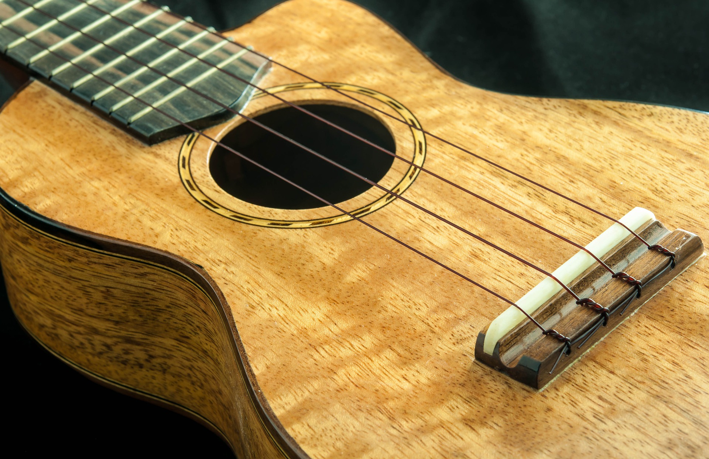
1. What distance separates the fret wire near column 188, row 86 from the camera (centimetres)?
Around 29.6 centimetres
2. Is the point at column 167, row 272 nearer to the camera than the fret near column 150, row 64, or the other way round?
The point at column 167, row 272
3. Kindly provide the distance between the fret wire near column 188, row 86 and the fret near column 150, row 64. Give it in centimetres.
Around 1.7 centimetres
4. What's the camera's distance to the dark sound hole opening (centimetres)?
Around 28.9 centimetres
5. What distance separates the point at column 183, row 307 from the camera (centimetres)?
Around 26.5 centimetres
